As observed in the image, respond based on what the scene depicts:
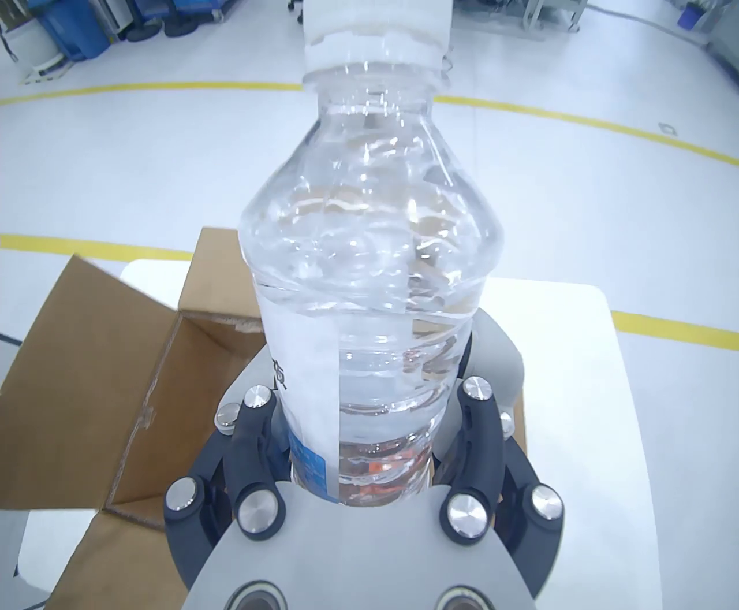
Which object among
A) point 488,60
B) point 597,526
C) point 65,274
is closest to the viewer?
point 65,274

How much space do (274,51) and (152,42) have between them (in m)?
1.209

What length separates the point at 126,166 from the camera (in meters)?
1.534

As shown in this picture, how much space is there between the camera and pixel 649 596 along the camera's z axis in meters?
0.323

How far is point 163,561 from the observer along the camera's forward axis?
0.238m

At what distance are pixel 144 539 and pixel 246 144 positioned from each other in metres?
1.899

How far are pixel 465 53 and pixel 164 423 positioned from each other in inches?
121.71

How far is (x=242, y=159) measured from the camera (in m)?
1.590

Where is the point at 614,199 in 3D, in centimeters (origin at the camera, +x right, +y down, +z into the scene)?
(140.7, -60.6, 149.7)

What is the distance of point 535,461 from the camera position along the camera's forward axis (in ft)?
1.367

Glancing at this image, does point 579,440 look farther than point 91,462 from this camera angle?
Yes

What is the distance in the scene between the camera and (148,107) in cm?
181.0

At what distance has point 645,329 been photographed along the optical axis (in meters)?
1.204

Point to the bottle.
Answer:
(369, 260)

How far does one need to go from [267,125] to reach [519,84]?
1.872 meters

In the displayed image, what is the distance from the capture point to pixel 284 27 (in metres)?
2.357

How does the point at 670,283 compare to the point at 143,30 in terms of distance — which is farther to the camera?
the point at 143,30

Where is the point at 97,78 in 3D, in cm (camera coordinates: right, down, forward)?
(-209.4, -180.6, 198.6)
